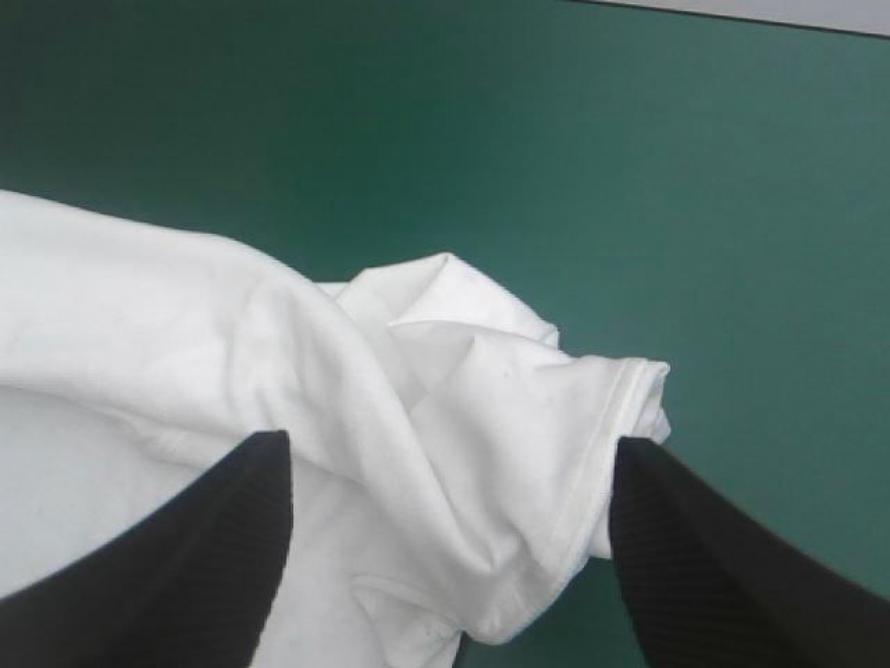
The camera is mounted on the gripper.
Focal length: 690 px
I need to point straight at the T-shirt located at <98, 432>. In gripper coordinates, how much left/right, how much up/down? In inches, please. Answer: left: 6 inches, then down: 4 inches
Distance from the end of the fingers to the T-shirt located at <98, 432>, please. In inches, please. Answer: about 10 inches
